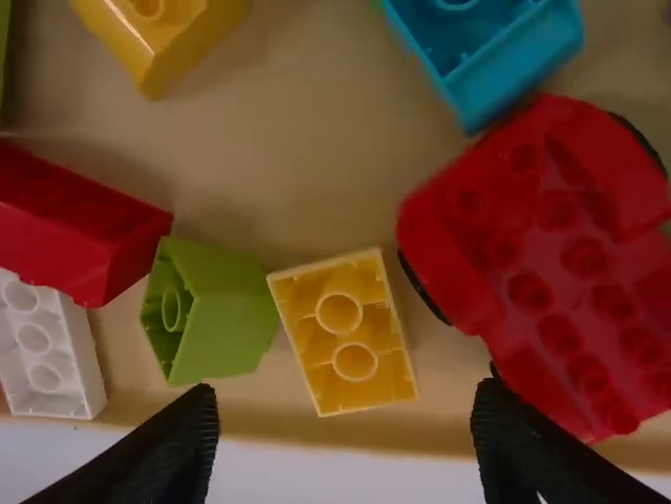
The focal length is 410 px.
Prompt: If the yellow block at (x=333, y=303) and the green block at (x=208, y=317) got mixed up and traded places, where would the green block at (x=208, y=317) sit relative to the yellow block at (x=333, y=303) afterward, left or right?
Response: Right.

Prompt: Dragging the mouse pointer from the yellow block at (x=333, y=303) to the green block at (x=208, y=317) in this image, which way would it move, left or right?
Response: Left.

